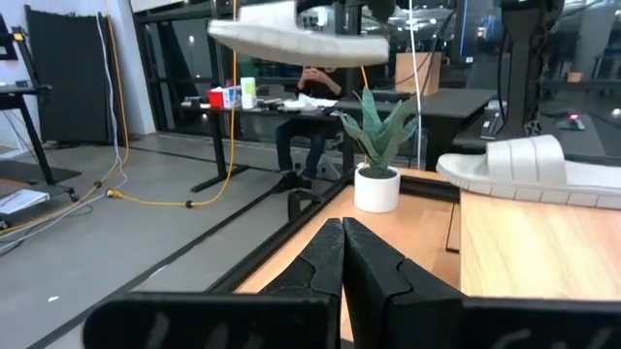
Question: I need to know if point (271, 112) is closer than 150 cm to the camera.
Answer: no

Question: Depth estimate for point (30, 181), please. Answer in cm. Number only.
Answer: 309.7

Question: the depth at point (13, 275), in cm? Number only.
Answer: 192.5

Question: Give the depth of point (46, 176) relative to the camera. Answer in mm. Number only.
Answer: 3022

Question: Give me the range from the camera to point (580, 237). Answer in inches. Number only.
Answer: 11.5

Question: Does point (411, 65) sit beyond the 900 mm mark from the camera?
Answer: yes

